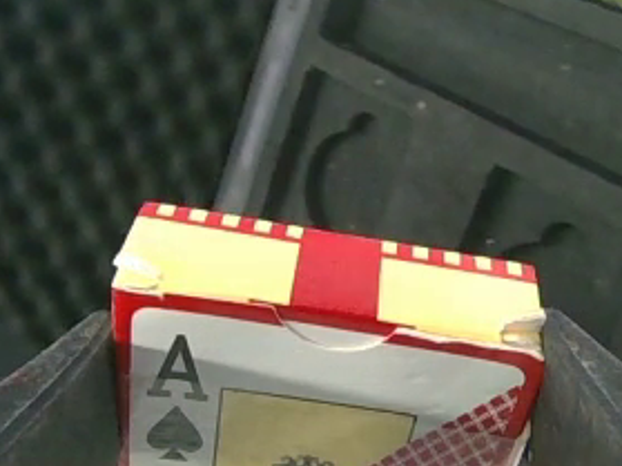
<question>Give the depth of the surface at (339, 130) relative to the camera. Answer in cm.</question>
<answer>Around 39.0 centimetres.</answer>
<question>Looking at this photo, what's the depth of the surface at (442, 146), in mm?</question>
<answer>Around 333 millimetres.</answer>
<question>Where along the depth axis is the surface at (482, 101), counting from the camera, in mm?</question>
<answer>Around 345 millimetres.</answer>
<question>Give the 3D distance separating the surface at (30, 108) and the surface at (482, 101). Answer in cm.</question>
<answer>Around 22.2 centimetres.</answer>
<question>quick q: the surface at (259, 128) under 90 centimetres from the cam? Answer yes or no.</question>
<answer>Yes.</answer>
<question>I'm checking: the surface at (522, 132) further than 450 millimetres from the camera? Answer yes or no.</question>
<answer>No.</answer>
